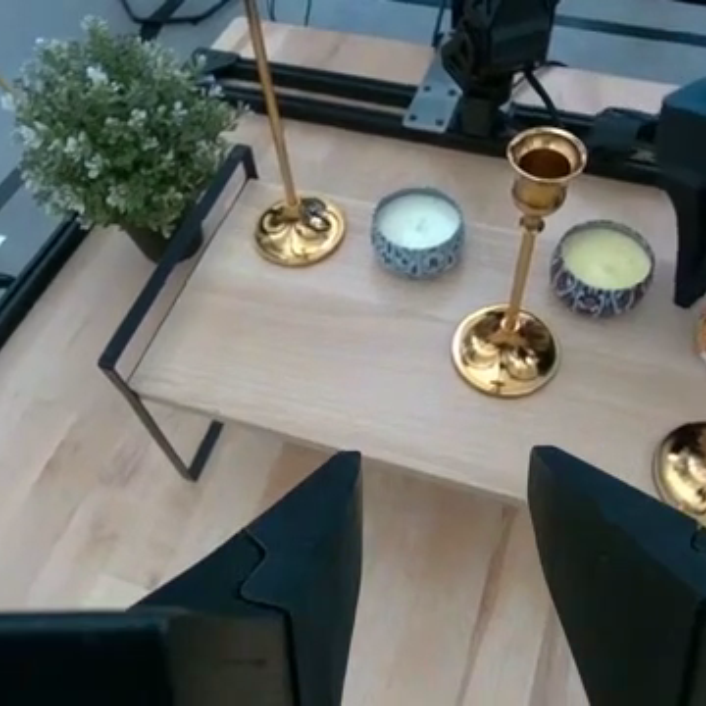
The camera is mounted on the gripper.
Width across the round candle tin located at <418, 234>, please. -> 6.0 centimeters.
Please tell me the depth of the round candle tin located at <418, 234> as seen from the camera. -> 41.9 centimeters.
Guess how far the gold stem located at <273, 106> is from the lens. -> 37.5 centimeters.
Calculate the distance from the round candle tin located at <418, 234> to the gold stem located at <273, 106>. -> 11.9 centimeters.
